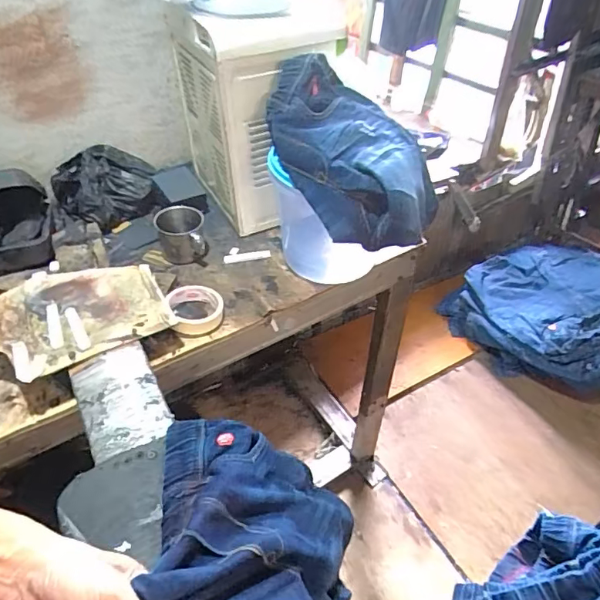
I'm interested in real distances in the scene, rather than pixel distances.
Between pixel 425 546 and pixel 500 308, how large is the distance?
2.860ft

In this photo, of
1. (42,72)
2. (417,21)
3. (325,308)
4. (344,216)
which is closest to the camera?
(344,216)

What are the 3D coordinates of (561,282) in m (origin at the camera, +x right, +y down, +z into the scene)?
(0.984, -0.065, 1.825)

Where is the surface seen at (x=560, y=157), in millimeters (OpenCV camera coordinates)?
(1123, -614, 2089)

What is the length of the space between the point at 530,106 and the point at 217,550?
6.511ft

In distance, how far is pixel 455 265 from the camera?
2.198 metres

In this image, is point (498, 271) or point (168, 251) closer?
point (168, 251)

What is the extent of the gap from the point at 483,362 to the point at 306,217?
1.173m

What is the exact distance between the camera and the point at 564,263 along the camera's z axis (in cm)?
192.2

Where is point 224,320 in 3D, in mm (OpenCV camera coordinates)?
(-120, 32, 765)

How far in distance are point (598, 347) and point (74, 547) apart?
164.4 centimetres

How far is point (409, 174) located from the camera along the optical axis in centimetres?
69.2

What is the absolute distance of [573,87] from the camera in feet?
6.288

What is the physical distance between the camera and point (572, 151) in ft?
6.820

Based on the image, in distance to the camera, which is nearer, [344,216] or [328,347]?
[344,216]

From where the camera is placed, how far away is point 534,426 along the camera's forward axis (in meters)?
1.686

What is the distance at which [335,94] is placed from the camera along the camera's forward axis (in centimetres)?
76.1

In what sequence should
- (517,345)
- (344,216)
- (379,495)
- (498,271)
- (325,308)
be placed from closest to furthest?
1. (344,216)
2. (325,308)
3. (379,495)
4. (517,345)
5. (498,271)

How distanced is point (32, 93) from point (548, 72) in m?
1.763

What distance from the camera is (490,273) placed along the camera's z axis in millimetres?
1881

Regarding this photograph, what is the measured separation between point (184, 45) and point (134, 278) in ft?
1.328

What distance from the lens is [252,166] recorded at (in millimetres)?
861

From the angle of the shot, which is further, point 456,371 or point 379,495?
point 456,371
